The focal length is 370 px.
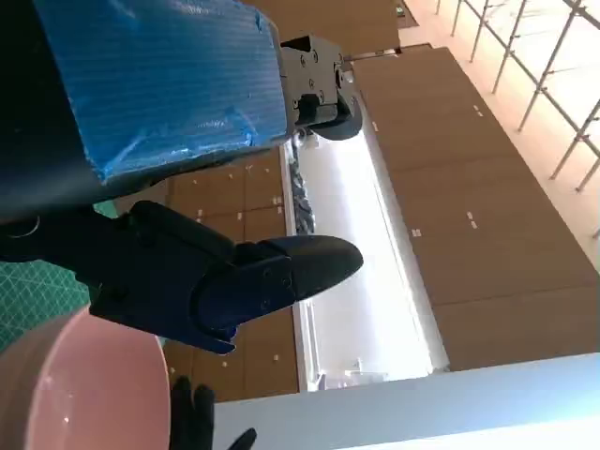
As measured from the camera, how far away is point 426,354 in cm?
190.4

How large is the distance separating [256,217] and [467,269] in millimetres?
1257

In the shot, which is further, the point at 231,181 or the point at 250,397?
the point at 231,181

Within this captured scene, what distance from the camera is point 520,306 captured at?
182.1 cm

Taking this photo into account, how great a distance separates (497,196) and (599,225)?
3.428 ft

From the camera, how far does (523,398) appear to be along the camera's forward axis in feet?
3.130

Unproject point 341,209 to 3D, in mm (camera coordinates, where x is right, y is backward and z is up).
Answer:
(313, -2690, 130)

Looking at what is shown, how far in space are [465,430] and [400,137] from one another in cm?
211.9

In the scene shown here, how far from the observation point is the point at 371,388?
99.7cm

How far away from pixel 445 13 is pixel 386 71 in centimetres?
205.4

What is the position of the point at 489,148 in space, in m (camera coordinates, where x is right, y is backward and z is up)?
(1.298, -2.483, 0.536)

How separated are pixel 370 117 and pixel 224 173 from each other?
1.207 metres

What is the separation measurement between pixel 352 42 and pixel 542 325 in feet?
10.194

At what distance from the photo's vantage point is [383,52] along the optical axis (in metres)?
3.734

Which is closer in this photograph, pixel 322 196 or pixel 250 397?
pixel 250 397

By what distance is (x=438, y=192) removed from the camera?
2320mm

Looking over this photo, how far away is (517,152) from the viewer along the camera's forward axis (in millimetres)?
2430

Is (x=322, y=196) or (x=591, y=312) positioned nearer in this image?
(x=591, y=312)

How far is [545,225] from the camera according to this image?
207.2 cm

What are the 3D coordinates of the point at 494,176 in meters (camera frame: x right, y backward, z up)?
(1.247, -2.329, 0.323)

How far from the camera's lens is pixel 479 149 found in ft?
8.170
